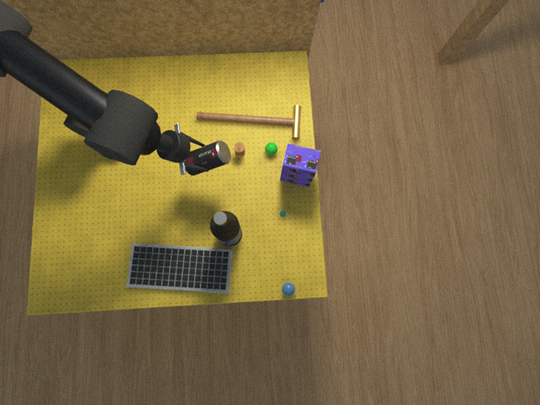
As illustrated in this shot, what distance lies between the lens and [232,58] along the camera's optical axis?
4.302 ft

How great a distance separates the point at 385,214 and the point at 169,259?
1159 mm

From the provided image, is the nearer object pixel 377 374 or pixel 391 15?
pixel 377 374

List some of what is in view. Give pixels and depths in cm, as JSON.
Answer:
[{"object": "ball", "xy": [288, 289], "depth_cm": 112.1}, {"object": "box", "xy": [300, 165], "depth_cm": 106.9}, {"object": "bottle", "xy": [226, 228], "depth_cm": 95.8}, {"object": "cylinder", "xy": [239, 150], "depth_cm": 118.8}]

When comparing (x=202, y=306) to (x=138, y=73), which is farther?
(x=202, y=306)

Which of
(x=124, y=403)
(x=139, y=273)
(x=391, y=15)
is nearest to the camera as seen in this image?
(x=139, y=273)

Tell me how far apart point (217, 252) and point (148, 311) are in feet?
2.721

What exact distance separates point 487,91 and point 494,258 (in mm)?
887

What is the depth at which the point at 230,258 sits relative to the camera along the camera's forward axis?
3.809ft

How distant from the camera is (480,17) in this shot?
1709mm

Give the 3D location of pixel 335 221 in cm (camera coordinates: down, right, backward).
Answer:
(9.1, 32.0, -190.1)

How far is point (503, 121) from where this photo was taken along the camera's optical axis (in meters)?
2.031

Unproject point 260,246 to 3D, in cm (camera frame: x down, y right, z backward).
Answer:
(13.3, -2.8, -118.5)

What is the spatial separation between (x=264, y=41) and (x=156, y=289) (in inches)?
33.50

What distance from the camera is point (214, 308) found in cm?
180.2

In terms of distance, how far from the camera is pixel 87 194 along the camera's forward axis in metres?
1.204

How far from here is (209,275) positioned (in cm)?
114.9

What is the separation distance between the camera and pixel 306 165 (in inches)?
42.12
